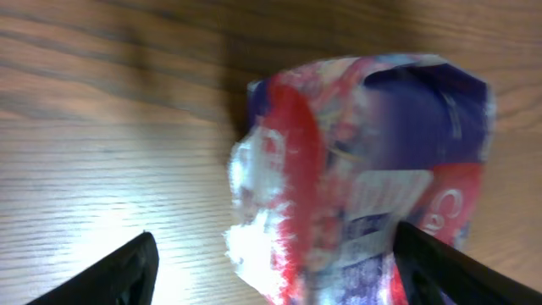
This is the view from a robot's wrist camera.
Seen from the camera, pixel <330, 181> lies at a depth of 3 in.
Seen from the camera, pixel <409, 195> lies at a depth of 3 in.
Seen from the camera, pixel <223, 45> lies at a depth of 7 in.
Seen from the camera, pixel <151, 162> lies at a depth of 7 in.
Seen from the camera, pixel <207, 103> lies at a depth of 7 in.
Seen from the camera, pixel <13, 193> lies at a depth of 6 in.
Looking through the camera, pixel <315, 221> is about 3 in away.
